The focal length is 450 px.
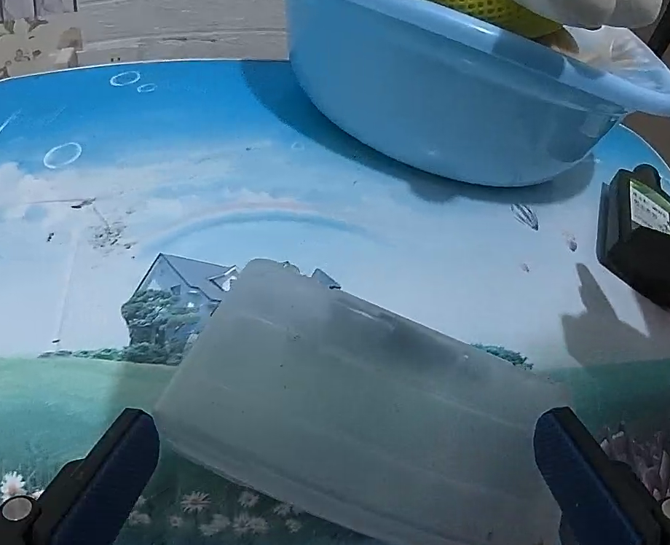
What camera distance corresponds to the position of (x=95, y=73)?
0.242 meters

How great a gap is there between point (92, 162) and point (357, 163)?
0.429 ft

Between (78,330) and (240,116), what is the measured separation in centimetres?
14.3

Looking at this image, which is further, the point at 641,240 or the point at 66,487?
the point at 641,240

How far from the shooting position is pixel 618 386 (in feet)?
0.525

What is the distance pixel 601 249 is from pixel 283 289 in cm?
17.7

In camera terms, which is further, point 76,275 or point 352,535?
point 76,275

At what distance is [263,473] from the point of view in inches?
4.56

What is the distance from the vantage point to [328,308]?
14.9 cm

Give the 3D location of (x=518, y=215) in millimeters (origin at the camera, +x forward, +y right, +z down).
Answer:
(217, 94, -30)

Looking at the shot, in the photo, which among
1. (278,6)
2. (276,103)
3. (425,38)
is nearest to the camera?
(425,38)

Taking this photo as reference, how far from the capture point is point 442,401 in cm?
13.5

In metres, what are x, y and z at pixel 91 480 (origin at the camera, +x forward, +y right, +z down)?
(0.073, -0.049, 0.041)

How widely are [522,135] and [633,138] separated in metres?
0.263

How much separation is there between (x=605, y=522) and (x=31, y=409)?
0.521 ft

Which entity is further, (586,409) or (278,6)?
(278,6)

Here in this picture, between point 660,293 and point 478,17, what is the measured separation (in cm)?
17.1

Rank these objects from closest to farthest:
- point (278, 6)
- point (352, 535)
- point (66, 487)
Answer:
point (66, 487), point (352, 535), point (278, 6)

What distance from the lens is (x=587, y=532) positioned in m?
0.069

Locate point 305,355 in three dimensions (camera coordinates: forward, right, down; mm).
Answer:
(139, -9, 26)

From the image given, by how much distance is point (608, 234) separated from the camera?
21.1cm

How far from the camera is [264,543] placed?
107 millimetres

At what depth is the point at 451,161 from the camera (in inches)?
7.73
